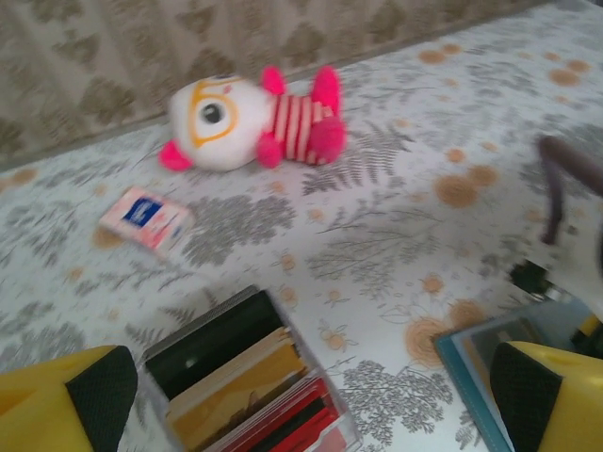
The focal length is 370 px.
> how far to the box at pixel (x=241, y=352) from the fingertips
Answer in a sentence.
From the fingertips, the distance to the box at pixel (x=241, y=352) comes to 0.171 meters.
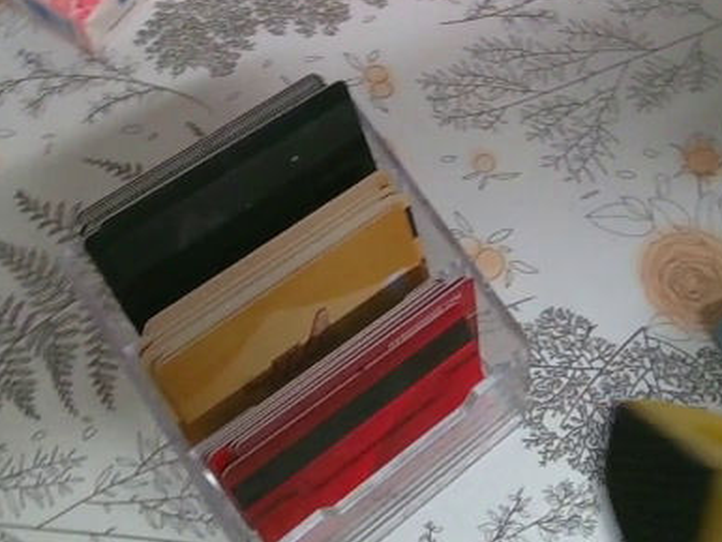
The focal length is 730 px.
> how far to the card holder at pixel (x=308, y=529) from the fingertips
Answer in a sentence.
From the fingertips, the distance to the card holder at pixel (x=308, y=529) comes to 0.127 meters.
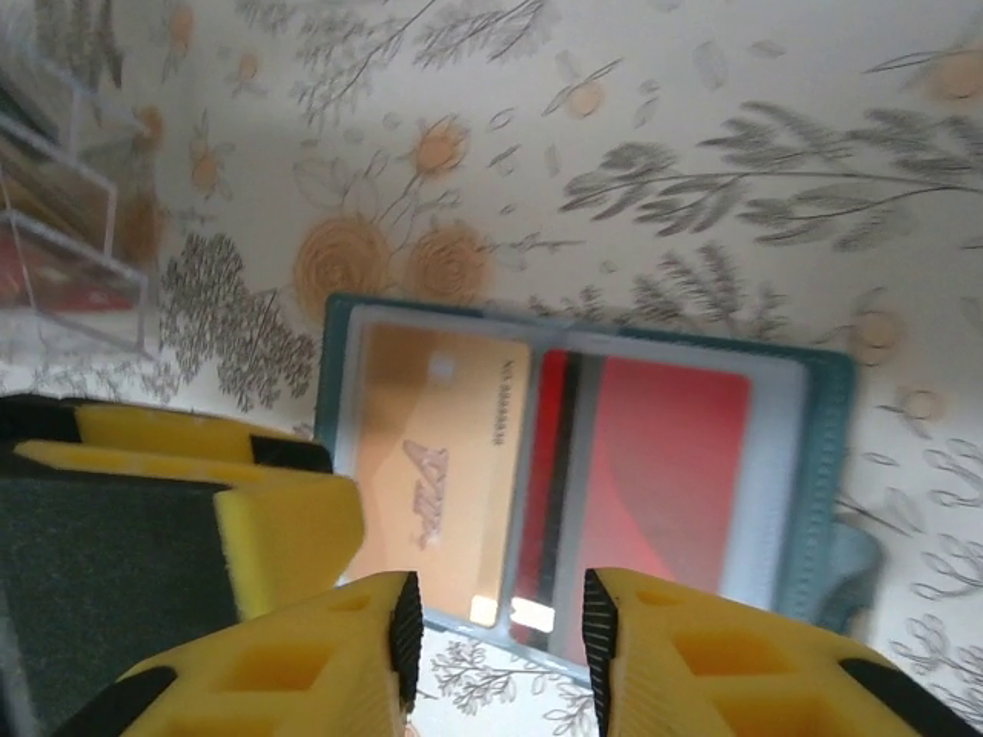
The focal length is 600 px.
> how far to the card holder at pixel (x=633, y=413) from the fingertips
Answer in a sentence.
From the fingertips, the distance to the card holder at pixel (x=633, y=413) comes to 0.076 meters.
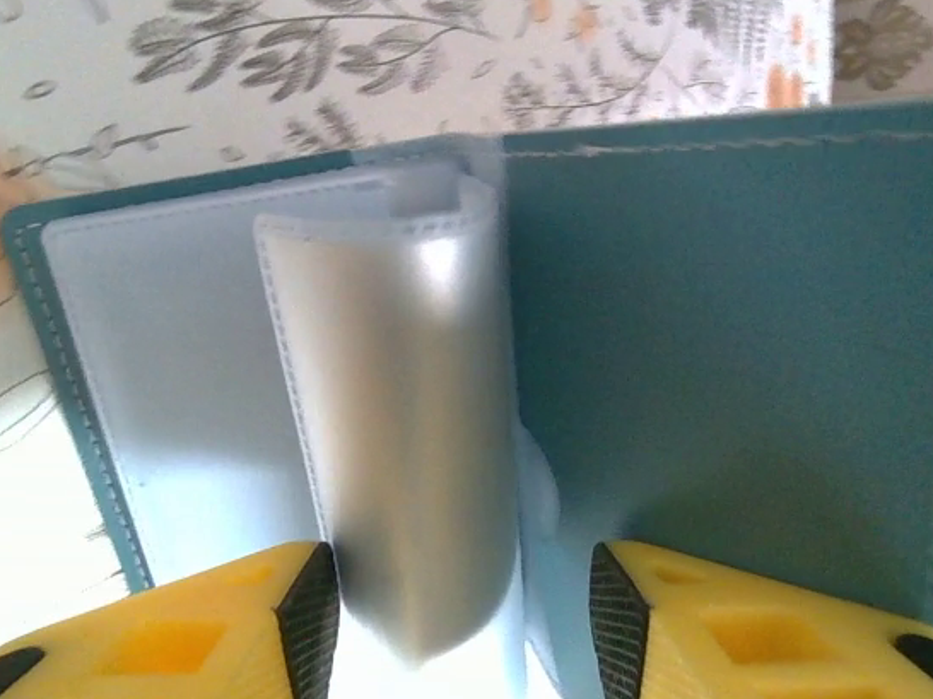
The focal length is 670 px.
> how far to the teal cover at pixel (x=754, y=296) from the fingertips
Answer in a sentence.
From the fingertips, the distance to the teal cover at pixel (x=754, y=296) comes to 0.054 meters.
